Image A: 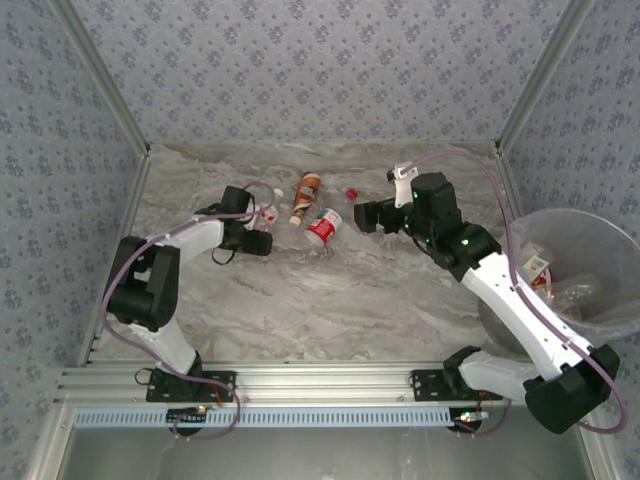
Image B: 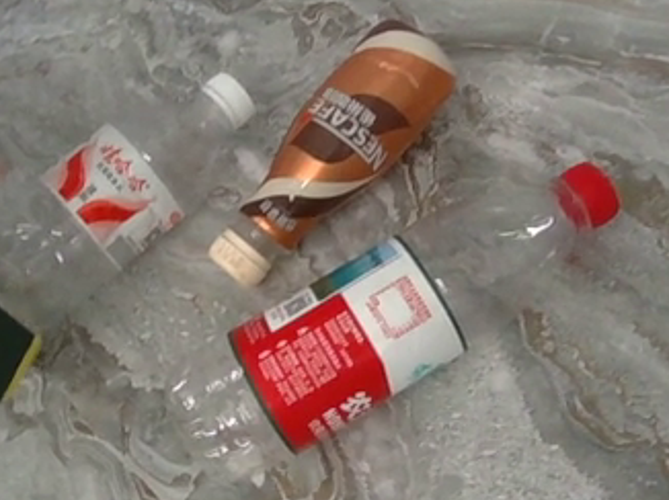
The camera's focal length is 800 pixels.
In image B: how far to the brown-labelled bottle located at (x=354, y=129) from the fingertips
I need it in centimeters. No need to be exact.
33
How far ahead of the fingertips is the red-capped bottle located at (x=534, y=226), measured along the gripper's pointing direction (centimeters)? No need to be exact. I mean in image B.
30
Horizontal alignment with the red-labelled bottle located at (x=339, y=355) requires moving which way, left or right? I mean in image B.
left
